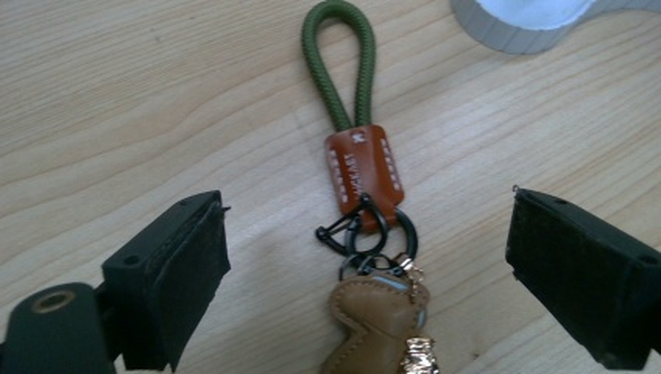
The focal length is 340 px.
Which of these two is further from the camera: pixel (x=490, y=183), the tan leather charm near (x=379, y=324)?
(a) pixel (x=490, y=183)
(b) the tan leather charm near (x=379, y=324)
(a) pixel (x=490, y=183)

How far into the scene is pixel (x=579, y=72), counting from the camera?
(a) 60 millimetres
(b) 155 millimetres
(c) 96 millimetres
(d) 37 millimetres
(b) 155 millimetres

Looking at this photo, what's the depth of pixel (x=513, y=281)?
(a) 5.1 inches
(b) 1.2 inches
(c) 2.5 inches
(a) 5.1 inches

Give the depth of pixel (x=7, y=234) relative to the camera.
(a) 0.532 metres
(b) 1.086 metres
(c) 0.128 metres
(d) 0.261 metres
(c) 0.128 metres

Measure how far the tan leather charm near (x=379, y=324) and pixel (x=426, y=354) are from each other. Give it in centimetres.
1.9 centimetres

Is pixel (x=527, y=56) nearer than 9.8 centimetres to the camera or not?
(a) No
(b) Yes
(a) No

